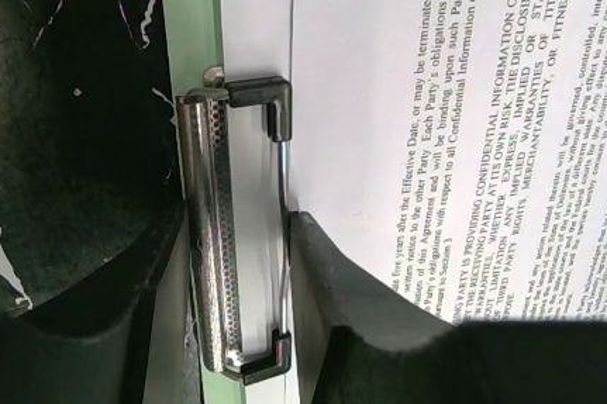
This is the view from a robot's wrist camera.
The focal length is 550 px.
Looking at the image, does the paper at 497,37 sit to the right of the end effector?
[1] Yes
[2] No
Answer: 1
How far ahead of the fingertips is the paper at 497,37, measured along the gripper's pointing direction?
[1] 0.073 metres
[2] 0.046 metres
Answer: 2
